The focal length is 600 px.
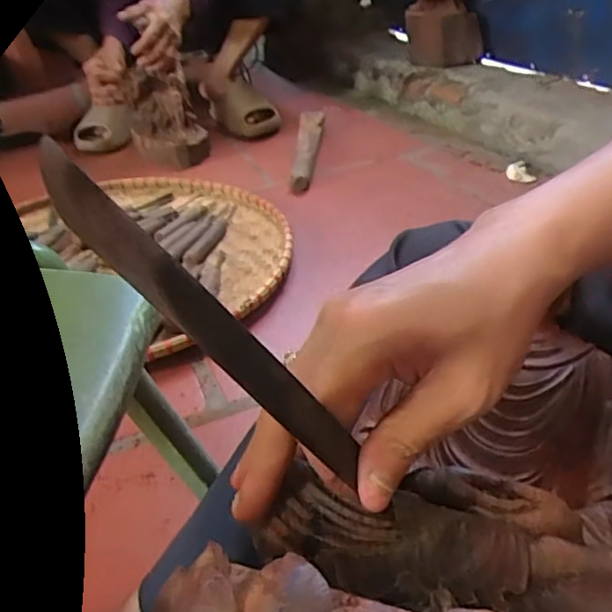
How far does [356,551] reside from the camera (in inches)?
9.18

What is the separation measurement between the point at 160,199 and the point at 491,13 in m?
0.835

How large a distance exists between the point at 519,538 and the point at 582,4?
114.9 centimetres

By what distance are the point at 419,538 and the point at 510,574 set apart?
3.6 centimetres

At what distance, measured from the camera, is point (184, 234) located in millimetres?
828

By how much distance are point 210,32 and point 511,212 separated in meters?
1.078

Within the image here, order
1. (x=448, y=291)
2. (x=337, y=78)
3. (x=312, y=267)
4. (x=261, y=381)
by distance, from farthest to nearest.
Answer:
(x=337, y=78)
(x=312, y=267)
(x=448, y=291)
(x=261, y=381)

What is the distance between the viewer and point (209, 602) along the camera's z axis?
18.1 cm

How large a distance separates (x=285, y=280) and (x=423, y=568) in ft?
1.803

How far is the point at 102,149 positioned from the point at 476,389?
1.068m

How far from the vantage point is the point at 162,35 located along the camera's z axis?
990 millimetres

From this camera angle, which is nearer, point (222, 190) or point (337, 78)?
point (222, 190)

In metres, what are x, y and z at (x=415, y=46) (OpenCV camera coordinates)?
(0.244, -0.580, 1.343)

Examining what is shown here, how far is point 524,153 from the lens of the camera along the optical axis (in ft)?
3.364

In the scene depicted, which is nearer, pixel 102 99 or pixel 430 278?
pixel 430 278

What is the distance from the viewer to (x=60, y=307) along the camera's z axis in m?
0.766

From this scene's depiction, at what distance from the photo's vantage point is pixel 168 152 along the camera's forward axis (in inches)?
42.78

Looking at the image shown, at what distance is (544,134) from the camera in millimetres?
974

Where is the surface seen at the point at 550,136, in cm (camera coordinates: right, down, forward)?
(39.0, -27.1, 96.2)

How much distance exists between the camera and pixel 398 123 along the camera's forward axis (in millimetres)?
1252

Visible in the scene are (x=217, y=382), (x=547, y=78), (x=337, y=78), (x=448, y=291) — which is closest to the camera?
(x=448, y=291)

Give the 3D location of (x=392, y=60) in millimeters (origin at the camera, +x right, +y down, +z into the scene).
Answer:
(197, -558, 1368)

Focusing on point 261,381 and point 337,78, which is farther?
point 337,78
